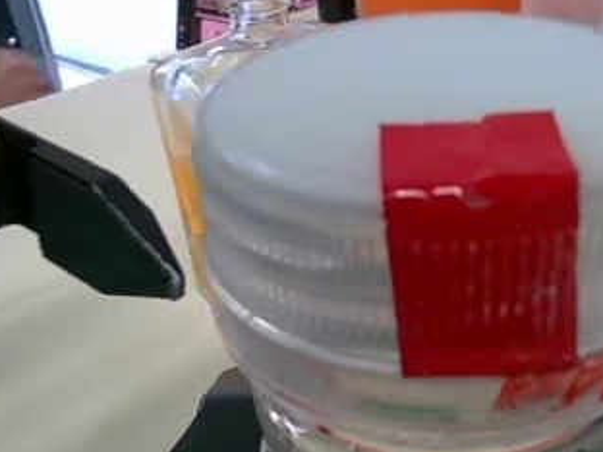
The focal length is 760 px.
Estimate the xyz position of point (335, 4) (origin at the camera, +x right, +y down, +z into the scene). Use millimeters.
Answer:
(35, -214, 768)

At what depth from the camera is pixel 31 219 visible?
0.653 ft

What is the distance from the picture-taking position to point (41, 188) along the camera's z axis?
0.190m

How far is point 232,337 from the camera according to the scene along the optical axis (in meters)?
0.060

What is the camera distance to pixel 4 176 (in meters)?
0.194

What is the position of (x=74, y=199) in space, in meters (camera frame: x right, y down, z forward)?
(-0.053, -0.006, 0.182)

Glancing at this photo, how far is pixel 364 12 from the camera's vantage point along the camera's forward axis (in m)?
0.685

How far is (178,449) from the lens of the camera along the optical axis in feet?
0.219

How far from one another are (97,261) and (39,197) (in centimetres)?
2.3

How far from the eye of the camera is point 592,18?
525mm

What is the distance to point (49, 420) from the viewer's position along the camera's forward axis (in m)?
0.316

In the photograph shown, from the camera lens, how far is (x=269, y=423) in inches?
2.48

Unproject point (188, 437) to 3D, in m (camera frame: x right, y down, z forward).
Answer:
(-0.010, 0.019, 0.068)
